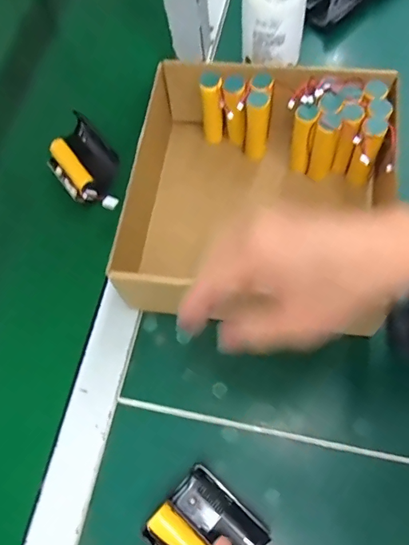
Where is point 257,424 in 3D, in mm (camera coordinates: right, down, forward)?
(46, 132, 369)

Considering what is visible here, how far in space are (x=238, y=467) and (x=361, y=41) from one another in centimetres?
53.5

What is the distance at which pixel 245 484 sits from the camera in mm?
350

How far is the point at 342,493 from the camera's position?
0.347 meters

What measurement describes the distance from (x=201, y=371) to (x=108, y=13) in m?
0.820

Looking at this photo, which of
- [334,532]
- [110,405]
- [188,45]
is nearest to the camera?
[334,532]

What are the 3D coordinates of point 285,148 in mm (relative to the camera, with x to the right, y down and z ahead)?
(85, -127, 480)

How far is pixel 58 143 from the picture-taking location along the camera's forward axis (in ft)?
1.632

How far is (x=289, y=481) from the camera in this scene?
0.351 meters

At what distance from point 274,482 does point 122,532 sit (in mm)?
129

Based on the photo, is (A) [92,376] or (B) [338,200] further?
(B) [338,200]

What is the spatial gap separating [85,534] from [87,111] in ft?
2.955

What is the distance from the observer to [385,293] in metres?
0.239

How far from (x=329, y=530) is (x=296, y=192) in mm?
336

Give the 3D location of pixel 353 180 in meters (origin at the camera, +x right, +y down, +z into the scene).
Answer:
(0.155, -0.093, 0.473)

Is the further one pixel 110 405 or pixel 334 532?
pixel 110 405

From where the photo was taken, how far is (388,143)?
39.3 centimetres

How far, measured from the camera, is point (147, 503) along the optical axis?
1.123 feet

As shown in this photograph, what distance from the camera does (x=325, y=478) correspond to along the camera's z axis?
350 mm

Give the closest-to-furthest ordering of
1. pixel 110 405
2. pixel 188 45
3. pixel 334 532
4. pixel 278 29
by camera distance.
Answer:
pixel 334 532, pixel 110 405, pixel 278 29, pixel 188 45

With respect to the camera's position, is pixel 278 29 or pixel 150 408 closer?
pixel 150 408

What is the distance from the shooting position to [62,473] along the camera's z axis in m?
0.360

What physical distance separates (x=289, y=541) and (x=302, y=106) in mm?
372
